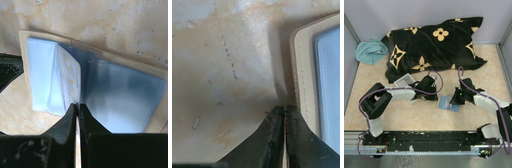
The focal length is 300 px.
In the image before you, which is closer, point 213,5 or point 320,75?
point 213,5

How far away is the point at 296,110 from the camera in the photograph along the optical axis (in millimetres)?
135

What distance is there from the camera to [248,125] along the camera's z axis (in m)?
0.147

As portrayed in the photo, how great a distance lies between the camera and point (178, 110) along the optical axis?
0.427 feet

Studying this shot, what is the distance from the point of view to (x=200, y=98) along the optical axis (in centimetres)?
13.2

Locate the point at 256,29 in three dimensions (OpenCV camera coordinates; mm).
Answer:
(0, -23, 130)

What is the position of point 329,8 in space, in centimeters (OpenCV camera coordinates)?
(3.5, -3.5, 14.0)

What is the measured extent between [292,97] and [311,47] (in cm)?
2.7

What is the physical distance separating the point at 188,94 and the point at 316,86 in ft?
0.196

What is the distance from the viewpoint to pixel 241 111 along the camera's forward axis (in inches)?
5.60

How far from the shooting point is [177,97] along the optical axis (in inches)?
5.03

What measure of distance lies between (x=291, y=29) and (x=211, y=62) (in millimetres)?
38

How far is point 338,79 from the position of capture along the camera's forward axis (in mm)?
147

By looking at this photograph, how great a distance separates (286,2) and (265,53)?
0.024 m

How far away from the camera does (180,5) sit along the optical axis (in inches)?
4.51

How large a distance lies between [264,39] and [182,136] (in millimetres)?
55

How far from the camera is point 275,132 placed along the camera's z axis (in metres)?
0.107

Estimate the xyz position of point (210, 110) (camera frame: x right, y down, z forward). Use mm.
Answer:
(-19, 12, 136)
